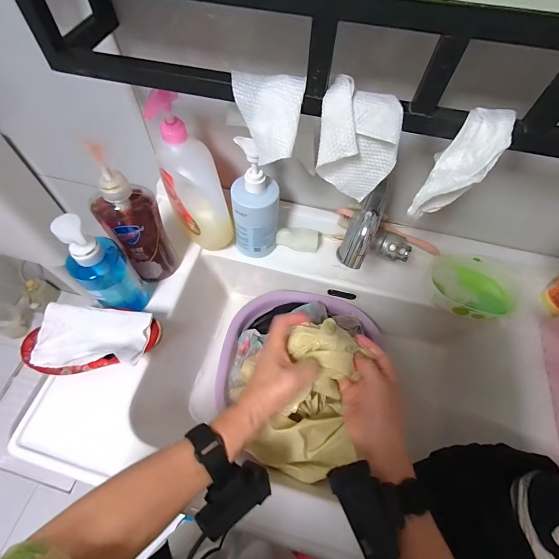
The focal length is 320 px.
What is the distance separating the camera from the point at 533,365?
1.623 feet

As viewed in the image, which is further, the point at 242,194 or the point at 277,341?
the point at 242,194

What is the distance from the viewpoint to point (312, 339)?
0.39 meters

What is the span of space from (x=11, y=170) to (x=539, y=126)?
1.36 m

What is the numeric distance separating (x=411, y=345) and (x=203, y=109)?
1.937 ft

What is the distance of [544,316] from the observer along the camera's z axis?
521mm

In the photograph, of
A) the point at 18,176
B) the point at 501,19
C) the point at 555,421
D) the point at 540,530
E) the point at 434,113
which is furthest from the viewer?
the point at 18,176

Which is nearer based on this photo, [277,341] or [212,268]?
[277,341]

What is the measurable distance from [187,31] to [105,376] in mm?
582

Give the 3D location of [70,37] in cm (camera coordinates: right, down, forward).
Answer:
(-23.4, -27.0, 34.6)

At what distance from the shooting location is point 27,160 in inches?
26.28

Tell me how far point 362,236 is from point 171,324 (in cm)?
32.3

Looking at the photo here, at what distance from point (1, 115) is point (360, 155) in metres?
0.72

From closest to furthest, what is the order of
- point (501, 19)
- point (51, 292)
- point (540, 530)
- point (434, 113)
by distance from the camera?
point (501, 19)
point (434, 113)
point (540, 530)
point (51, 292)

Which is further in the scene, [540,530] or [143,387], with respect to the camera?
[143,387]

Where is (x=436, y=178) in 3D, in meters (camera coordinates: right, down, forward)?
(0.151, -0.098, 0.311)

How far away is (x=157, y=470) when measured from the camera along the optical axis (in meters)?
0.28

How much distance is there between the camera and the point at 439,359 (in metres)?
0.62

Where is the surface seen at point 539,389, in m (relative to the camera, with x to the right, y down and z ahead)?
(0.381, 0.162, 0.476)

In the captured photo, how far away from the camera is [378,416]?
34.4 centimetres

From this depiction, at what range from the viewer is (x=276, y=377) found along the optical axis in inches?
13.50

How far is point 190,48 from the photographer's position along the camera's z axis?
535 millimetres

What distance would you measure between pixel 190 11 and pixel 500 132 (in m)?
0.50
